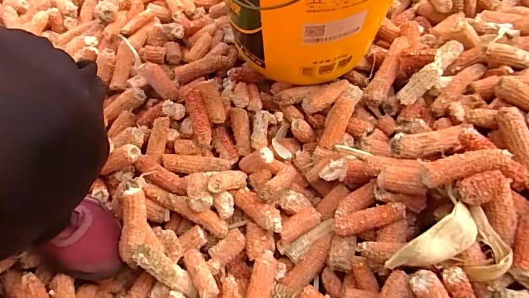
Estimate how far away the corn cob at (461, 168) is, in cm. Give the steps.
Edges: (422, 179), (508, 153)
Real size ≈ 10.6 cm
Apparent size = √((508 - 422)² + (179 - 153)²) = 90 px
Focal length ≈ 390 px
Depth = focal length · real size / apparent size = 390 · 10.6 / 90 = 45.9 cm
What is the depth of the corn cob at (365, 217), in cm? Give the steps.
Edges: (333, 230), (405, 208)
Real size ≈ 9.7 cm
Apparent size = √((405 - 333)² + (230 - 208)²) = 75 px
Depth = focal length · real size / apparent size = 390 · 9.7 / 75 = 50.4 cm
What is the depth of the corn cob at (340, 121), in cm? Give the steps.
Edges: (353, 85), (324, 148)
Real size ≈ 11.5 cm
Apparent size = √((353 - 324)² + (148 - 85)²) = 69 px
Depth = focal length · real size / apparent size = 390 · 11.5 / 69 = 65.0 cm
